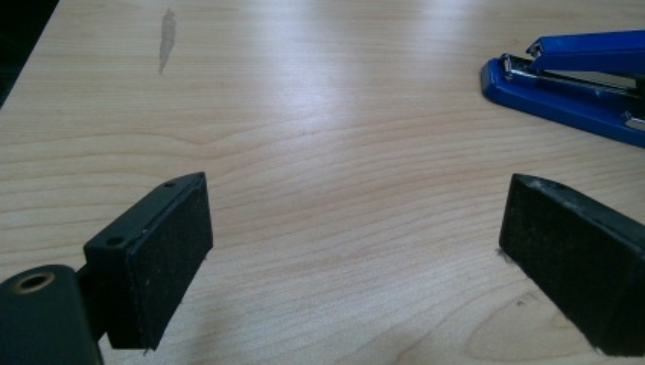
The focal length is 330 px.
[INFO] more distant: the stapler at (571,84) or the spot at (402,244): stapler at (571,84)
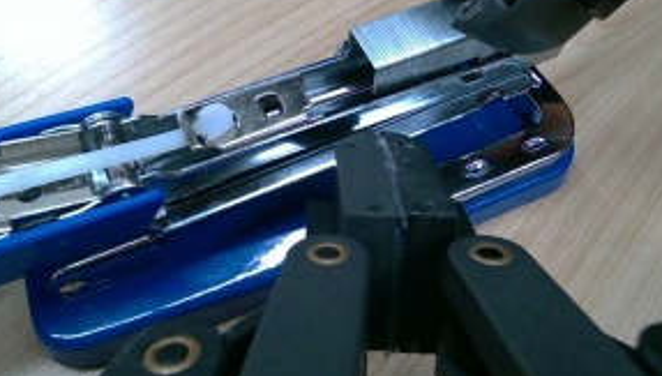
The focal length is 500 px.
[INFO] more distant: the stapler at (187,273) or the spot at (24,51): spot at (24,51)
